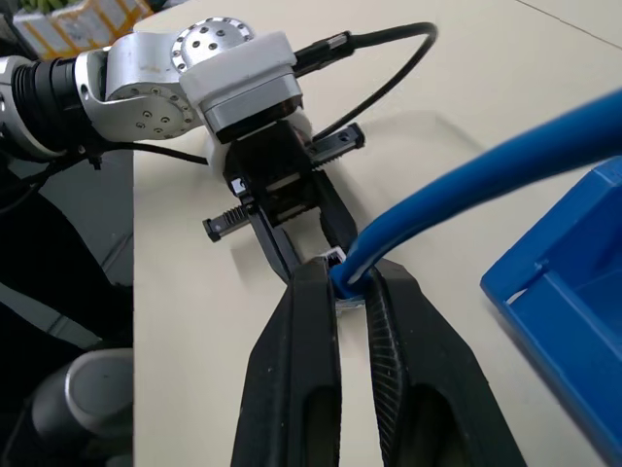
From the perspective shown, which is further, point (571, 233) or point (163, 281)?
point (163, 281)

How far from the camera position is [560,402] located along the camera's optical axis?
0.163 metres

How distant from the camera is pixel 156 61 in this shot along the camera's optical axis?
233 millimetres

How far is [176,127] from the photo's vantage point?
0.267m

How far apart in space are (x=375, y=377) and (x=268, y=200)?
140mm

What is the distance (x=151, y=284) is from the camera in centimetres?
26.0

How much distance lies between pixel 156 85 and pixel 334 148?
0.116 metres

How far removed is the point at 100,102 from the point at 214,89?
12.0cm

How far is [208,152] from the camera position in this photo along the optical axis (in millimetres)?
220

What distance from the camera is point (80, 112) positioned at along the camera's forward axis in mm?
246

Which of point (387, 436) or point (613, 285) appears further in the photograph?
point (613, 285)

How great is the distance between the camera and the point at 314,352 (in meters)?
0.063

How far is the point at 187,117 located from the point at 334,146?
0.366 ft

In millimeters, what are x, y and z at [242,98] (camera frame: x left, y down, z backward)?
(28, -59, -166)

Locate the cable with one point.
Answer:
(486,170)

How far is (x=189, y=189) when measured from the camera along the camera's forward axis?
307 mm

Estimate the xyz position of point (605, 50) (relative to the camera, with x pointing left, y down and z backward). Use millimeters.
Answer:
(-230, -141, -290)

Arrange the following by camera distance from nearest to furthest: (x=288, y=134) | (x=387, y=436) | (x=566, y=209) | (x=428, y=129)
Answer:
(x=387, y=436)
(x=566, y=209)
(x=288, y=134)
(x=428, y=129)
